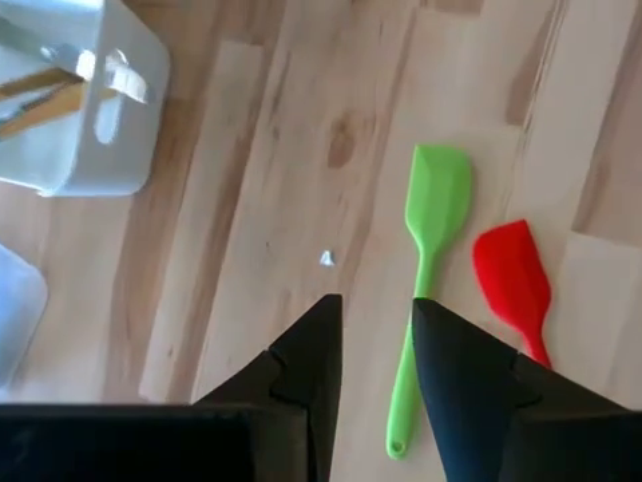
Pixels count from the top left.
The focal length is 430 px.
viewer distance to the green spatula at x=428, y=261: 11.1 inches
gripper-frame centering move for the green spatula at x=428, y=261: 2.0 inches to the right, 2.0 inches down
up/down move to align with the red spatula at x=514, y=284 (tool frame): 2.4 inches down
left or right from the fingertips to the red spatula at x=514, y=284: right
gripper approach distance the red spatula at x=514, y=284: 5.8 inches
